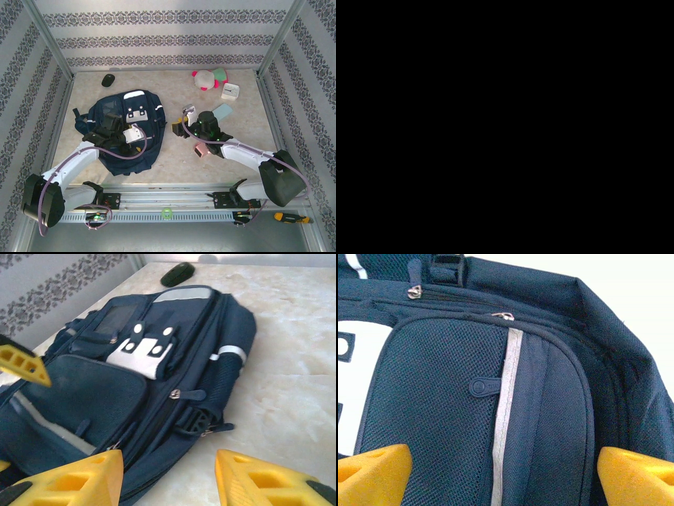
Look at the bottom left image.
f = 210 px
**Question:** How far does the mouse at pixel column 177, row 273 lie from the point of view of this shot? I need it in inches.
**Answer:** Depth: 20.8 in.

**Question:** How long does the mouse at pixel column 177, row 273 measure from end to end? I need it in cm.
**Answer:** Around 9.1 cm, longest side.

